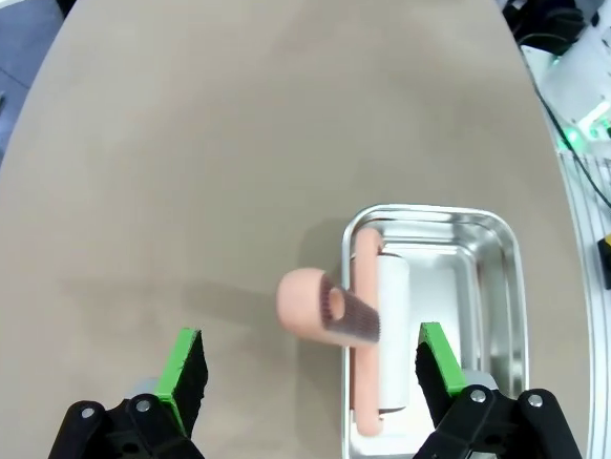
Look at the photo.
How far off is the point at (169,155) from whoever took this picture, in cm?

31.8 centimeters.

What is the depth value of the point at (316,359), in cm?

26.7 centimeters.

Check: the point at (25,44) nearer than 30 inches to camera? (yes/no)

No.

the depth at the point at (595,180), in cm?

50.8 centimeters.

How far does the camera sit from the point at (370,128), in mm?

336 millimeters.

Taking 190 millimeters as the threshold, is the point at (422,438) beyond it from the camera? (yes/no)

Yes.

